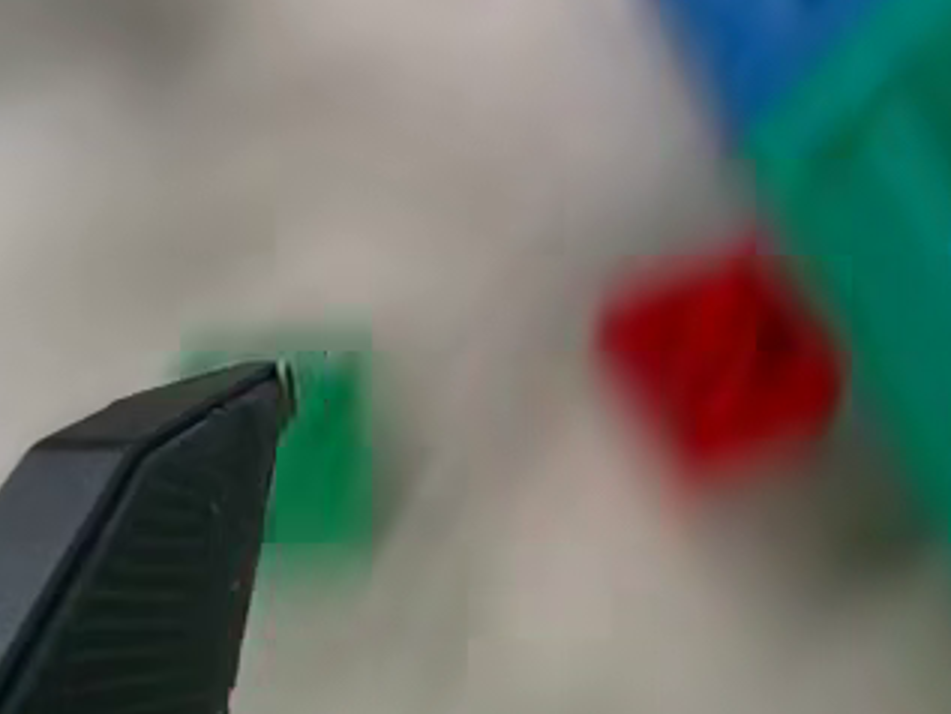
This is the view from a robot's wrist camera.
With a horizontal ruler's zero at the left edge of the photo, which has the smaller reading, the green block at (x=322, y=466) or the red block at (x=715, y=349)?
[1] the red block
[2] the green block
[2]
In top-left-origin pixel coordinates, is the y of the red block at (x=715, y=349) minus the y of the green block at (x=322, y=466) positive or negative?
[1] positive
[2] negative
[2]
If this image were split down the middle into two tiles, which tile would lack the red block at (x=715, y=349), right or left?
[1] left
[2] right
[1]
